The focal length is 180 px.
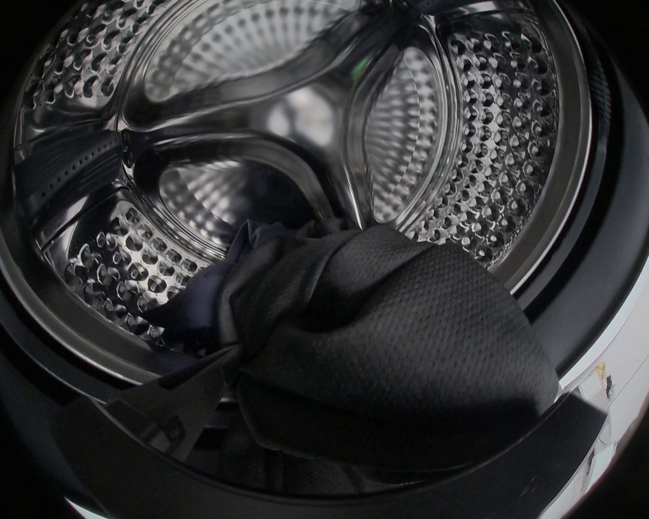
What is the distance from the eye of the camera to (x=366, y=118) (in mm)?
171

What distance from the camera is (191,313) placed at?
124 mm

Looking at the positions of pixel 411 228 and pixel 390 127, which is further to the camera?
pixel 411 228

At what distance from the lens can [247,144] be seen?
0.167 metres

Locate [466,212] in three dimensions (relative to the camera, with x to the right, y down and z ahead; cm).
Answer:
(21.9, -7.1, 22.0)

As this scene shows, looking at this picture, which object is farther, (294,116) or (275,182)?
(275,182)

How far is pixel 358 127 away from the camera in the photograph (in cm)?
17.6

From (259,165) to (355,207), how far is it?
147 millimetres

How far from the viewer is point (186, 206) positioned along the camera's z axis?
0.658ft

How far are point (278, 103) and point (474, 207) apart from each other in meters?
0.294

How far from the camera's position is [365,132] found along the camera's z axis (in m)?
0.184

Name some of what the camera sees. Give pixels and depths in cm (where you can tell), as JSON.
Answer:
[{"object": "darker bluish cloth", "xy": [202, 297], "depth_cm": 12.9}, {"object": "black garment", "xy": [392, 338]}]

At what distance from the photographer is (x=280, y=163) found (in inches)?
7.43

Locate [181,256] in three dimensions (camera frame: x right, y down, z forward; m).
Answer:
(-0.208, -0.002, 0.212)

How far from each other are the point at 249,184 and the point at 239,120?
7.9cm

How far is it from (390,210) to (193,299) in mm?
309

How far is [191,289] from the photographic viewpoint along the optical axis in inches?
5.14
